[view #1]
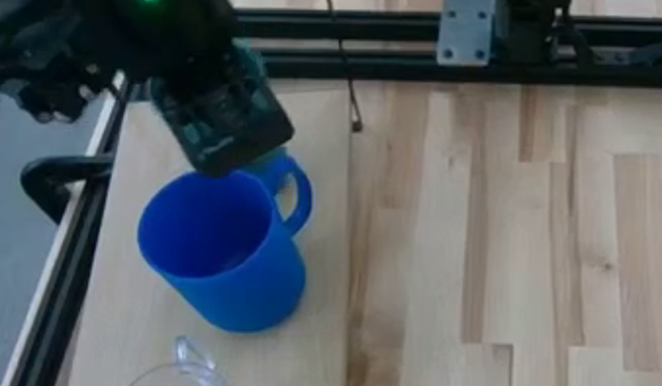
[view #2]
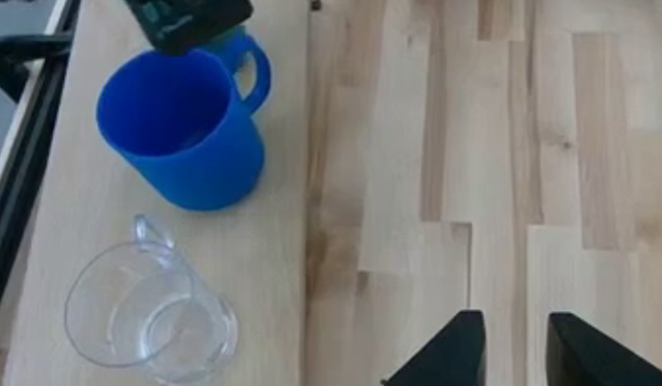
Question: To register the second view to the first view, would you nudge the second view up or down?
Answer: down

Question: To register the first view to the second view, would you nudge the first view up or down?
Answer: up

